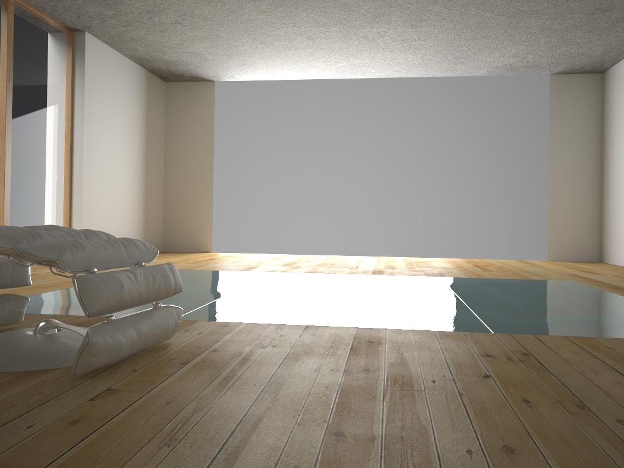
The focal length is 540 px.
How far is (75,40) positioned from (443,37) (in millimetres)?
3914

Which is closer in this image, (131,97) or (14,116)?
(14,116)

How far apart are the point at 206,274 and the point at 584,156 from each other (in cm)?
522

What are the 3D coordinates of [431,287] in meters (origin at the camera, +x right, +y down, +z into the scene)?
(0.86, 0.51, 3.90)

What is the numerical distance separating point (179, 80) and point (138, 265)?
625 cm

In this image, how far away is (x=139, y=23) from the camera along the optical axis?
5.48m

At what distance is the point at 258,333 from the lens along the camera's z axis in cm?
223

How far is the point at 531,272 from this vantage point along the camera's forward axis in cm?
535

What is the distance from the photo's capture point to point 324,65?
6.86 m

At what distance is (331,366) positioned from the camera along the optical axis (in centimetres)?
174

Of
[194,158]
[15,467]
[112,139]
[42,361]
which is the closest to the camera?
[15,467]

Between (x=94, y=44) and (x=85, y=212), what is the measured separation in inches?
72.8

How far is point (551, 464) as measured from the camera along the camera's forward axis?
3.46ft

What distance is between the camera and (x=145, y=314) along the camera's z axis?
1867 millimetres

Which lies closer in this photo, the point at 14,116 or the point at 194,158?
the point at 14,116

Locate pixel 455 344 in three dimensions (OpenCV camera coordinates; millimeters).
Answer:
(554, 490, 2086)

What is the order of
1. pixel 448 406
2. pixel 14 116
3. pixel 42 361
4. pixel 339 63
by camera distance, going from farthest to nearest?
1. pixel 339 63
2. pixel 14 116
3. pixel 42 361
4. pixel 448 406

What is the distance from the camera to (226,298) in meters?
3.20

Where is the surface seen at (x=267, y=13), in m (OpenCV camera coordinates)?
(-0.42, -1.95, 5.15)

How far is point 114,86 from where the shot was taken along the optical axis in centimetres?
635

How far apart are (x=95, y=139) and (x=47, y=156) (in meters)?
0.68

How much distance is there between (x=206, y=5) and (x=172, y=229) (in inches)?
144

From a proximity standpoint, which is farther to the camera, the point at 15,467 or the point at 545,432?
the point at 545,432
